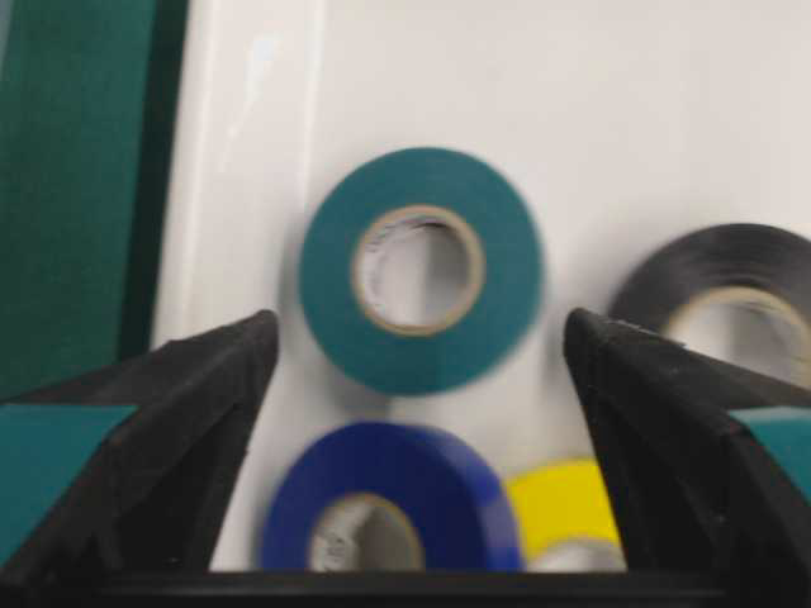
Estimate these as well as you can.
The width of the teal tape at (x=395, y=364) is 6.8 cm.
